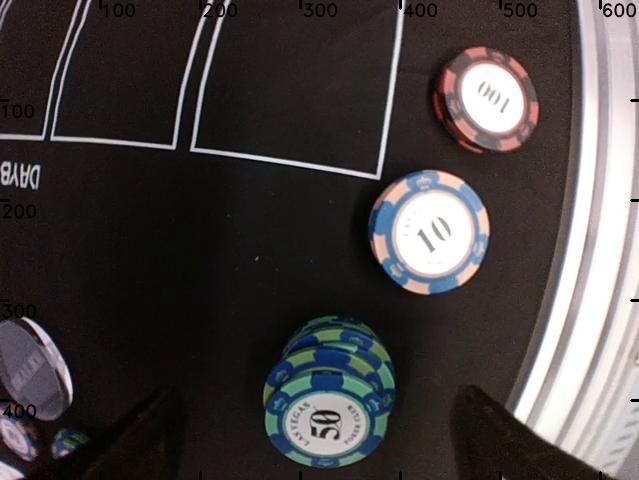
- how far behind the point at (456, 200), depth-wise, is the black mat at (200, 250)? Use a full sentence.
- Taking the point at (456, 200) as the reference, the black mat at (200, 250) is farther away by 0.8 in.
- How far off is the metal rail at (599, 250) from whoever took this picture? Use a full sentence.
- The distance between the camera and the metal rail at (599, 250) comes out to 4.7 in.
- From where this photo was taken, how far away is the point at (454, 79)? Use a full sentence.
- Along the camera's viewing axis, the point at (454, 79) is 4.1 in out.
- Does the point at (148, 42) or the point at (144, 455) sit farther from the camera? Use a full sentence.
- Between the point at (148, 42) and the point at (144, 455), the one lying at greater depth is the point at (148, 42).
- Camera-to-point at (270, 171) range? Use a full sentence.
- From the lens, the point at (270, 171) is about 4.7 in away.
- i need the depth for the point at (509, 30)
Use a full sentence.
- The point at (509, 30) lies at roughly 4.3 in from the camera.
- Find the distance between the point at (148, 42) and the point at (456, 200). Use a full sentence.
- Measured in 3D, the distance from the point at (148, 42) to the point at (456, 200) is 5.3 in.
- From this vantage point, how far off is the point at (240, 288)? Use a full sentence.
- From the viewpoint of this photo, the point at (240, 288) is 4.9 in away.
